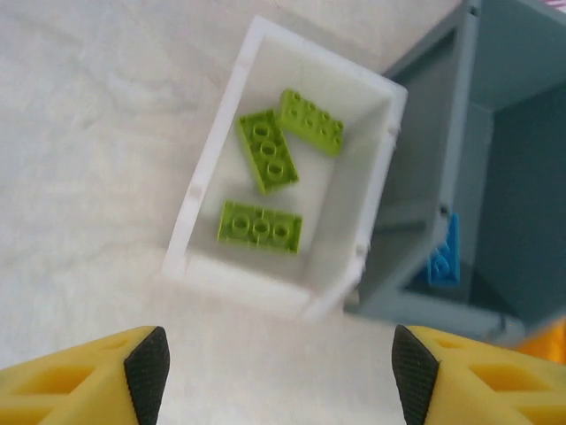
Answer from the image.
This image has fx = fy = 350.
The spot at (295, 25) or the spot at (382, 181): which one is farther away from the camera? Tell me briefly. The spot at (295, 25), I'd say.
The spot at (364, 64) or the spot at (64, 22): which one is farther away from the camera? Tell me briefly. The spot at (364, 64), I'd say.
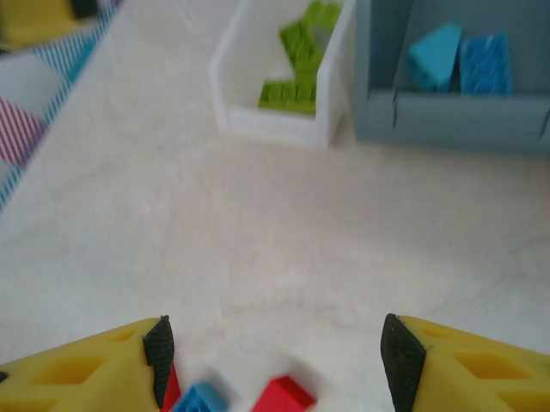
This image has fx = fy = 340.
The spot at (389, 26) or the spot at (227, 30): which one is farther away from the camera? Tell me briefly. The spot at (227, 30), I'd say.
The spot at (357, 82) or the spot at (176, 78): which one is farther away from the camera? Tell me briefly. The spot at (176, 78), I'd say.
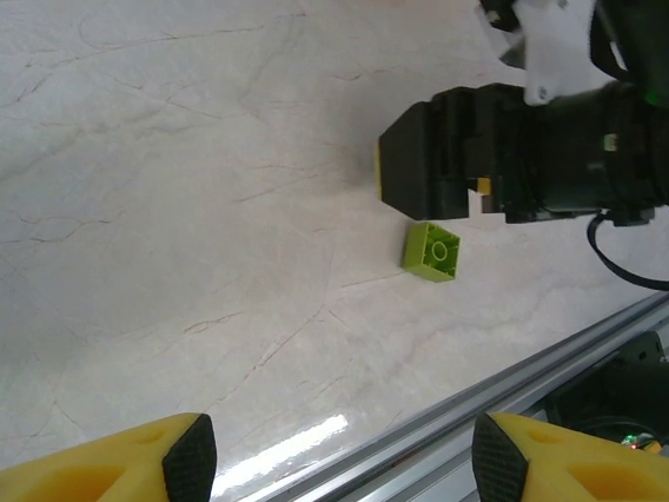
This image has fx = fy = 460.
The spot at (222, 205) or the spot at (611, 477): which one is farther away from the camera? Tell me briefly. The spot at (222, 205), I'd say.
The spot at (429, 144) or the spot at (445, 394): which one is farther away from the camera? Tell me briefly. The spot at (445, 394), I'd say.
